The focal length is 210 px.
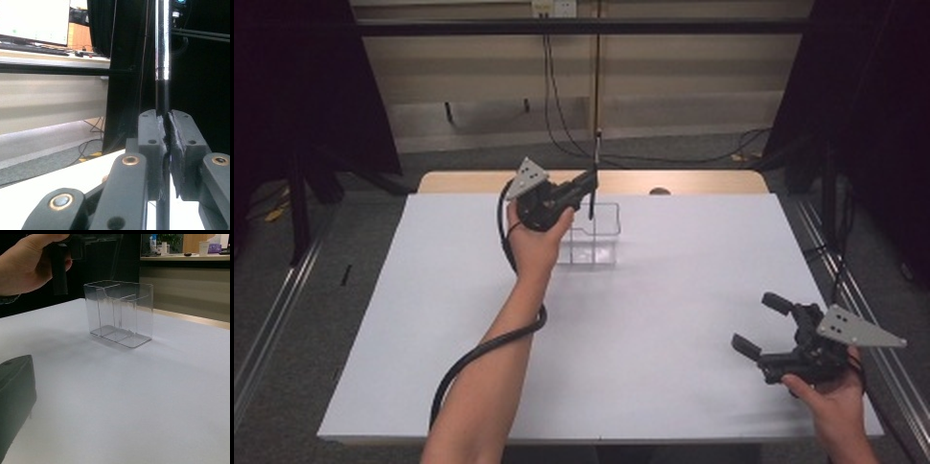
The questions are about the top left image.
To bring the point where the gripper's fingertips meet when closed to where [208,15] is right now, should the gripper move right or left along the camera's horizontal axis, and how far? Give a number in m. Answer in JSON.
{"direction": "right", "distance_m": 0.495}

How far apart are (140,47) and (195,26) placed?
35.4 cm

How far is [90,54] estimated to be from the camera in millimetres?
1914

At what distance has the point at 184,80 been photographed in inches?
49.07

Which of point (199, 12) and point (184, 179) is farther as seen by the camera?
point (199, 12)

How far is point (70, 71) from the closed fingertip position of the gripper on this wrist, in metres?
1.031

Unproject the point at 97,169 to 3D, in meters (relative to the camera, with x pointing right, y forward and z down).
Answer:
(-0.034, 0.427, 0.109)

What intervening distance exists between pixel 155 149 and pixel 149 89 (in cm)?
134.0

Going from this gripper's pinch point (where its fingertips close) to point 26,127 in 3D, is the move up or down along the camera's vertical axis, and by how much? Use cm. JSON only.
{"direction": "down", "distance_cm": 7.9}

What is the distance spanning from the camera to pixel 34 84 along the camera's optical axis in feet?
4.652

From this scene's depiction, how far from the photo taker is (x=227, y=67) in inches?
40.61

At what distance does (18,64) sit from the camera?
92.0cm

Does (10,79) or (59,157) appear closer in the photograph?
(10,79)

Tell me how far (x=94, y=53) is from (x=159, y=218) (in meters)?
2.110

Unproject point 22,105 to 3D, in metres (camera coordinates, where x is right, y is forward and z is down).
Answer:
(-0.581, 1.417, -0.058)

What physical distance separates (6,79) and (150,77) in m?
0.865

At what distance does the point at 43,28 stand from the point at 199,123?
50.88 inches

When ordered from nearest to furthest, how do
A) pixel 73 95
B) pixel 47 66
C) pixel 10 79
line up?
1. pixel 47 66
2. pixel 10 79
3. pixel 73 95

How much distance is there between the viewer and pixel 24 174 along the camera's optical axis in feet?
4.753

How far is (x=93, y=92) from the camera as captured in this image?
1.750 meters

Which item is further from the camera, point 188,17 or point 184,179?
point 188,17

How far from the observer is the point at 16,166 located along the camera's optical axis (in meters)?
1.521

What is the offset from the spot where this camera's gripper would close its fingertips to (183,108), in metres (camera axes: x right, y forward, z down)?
(0.407, 1.157, -0.047)

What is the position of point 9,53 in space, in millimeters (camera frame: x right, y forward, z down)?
(-570, 1221, -338)

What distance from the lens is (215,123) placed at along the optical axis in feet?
3.649

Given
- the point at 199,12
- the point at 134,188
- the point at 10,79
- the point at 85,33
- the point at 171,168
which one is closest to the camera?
the point at 134,188

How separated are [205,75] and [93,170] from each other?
96.7 cm
